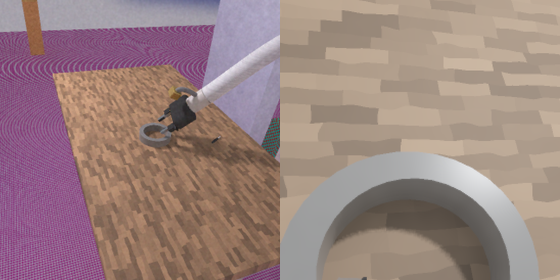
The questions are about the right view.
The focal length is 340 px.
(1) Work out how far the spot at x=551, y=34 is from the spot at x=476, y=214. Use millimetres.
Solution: Best guess: 171 mm.
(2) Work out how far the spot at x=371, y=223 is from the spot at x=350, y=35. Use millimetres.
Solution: Best guess: 118 mm.
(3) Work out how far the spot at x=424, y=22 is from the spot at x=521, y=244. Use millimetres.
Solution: Best guess: 161 mm.
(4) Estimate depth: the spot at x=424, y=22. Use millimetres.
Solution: I'd estimate 241 mm.
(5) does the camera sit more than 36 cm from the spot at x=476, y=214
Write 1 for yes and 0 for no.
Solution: 0
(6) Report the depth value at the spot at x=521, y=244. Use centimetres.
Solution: Roughly 14.2 cm.
